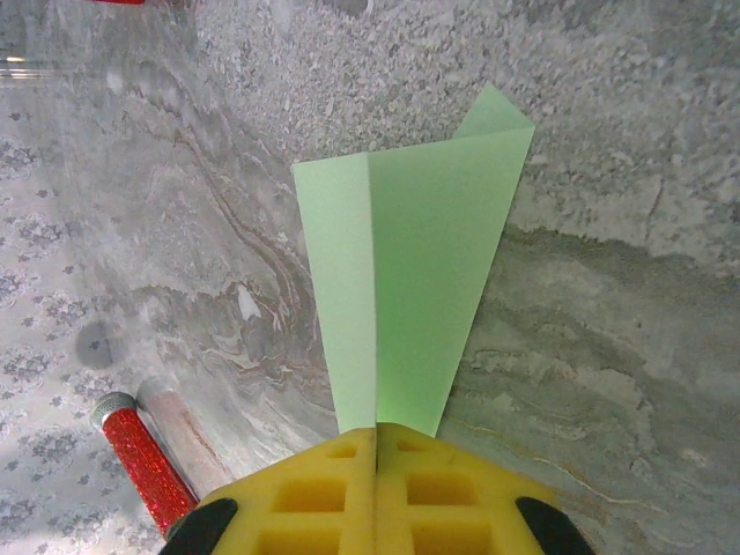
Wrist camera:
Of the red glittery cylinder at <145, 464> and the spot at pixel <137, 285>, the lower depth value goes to the spot at pixel <137, 285>.
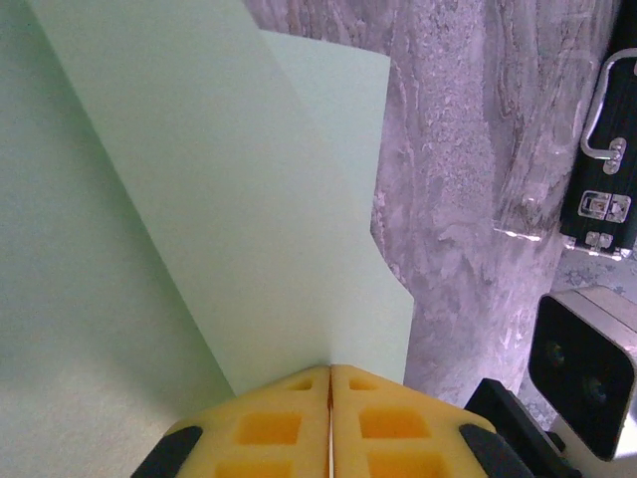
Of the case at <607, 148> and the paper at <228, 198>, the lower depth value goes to the paper.
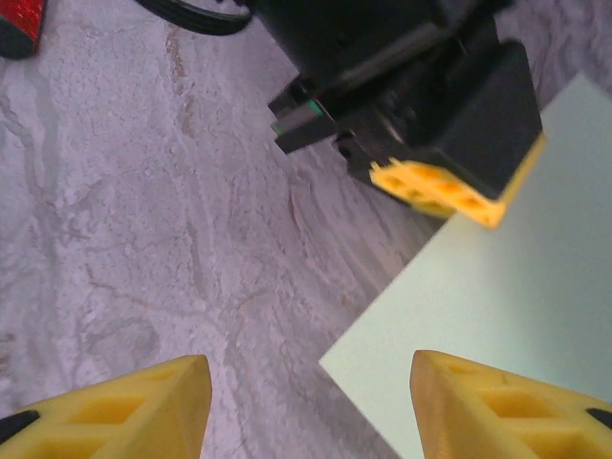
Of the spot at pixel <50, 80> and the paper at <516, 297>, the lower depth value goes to the paper at <516, 297>.
